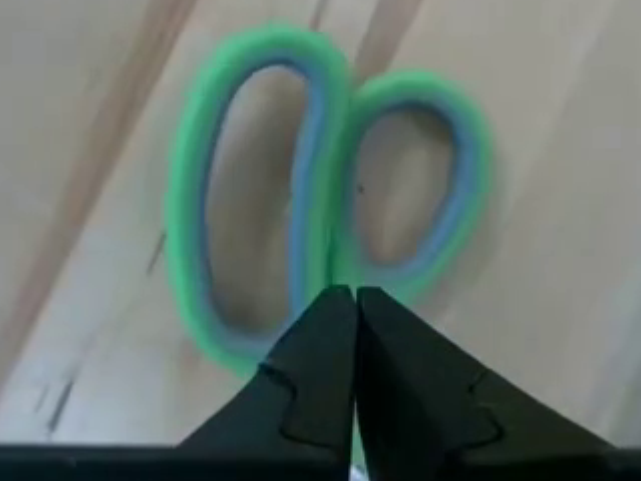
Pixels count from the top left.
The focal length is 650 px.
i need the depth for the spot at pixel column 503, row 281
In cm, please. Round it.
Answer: Depth: 16 centimetres.
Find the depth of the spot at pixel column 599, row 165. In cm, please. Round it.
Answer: 16 centimetres from the camera.
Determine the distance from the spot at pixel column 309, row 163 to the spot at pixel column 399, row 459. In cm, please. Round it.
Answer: Straight line: 7 centimetres.
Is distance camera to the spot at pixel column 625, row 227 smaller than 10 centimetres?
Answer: No.
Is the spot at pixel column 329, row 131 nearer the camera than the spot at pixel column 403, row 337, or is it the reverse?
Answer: Going with the spot at pixel column 403, row 337.
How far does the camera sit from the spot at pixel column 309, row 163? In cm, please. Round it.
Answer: Close to 14 centimetres.
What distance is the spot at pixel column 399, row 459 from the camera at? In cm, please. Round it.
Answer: Its depth is about 8 centimetres.
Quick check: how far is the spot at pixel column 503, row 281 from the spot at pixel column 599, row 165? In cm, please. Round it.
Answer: Straight line: 4 centimetres.
